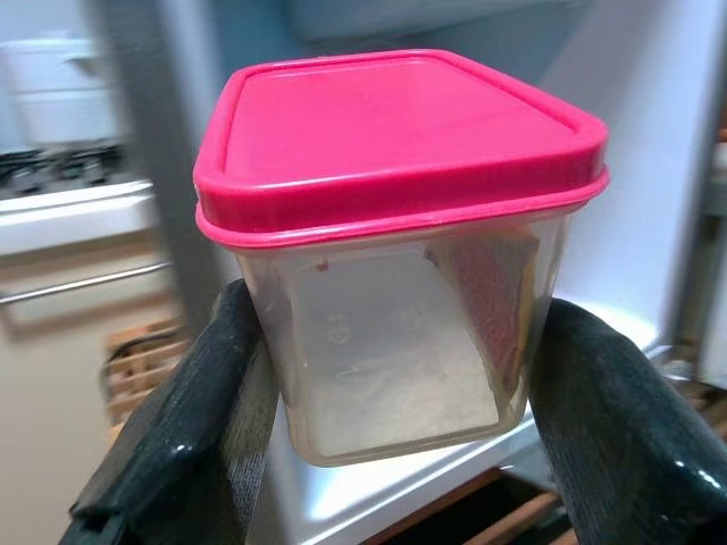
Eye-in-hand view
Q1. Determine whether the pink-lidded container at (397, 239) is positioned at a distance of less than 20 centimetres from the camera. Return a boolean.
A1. true

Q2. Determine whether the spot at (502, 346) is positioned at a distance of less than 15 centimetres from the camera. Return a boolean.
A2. true

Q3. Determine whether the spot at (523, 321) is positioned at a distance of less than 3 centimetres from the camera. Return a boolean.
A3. false

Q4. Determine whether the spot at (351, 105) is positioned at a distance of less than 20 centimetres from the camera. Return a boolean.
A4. true

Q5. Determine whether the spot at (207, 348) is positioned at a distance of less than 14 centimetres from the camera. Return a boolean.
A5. true

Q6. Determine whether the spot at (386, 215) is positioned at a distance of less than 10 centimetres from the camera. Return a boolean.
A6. true

